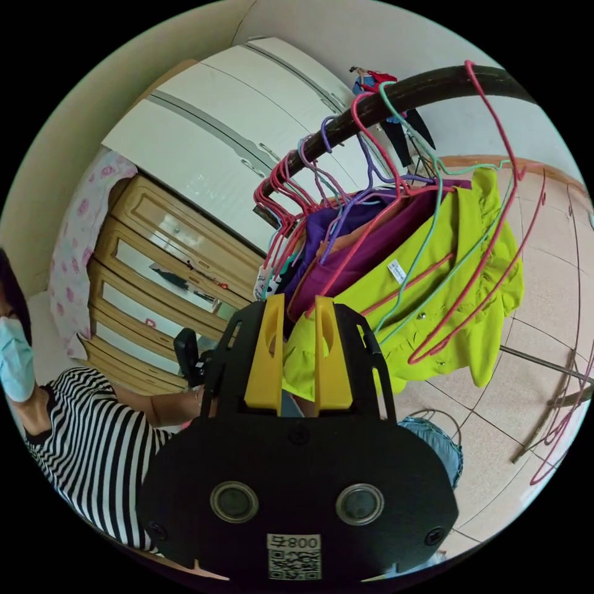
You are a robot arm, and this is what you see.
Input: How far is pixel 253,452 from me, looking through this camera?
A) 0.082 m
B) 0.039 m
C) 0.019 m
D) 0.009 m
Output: B) 0.039 m
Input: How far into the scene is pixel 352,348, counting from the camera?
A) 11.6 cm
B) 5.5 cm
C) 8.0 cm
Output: C) 8.0 cm
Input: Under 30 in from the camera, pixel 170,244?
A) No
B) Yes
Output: A) No
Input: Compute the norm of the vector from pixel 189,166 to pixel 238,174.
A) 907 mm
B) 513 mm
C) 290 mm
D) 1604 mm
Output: B) 513 mm
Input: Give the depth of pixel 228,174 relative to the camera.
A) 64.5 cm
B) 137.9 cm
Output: B) 137.9 cm
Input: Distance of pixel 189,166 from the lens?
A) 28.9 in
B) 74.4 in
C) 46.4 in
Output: C) 46.4 in
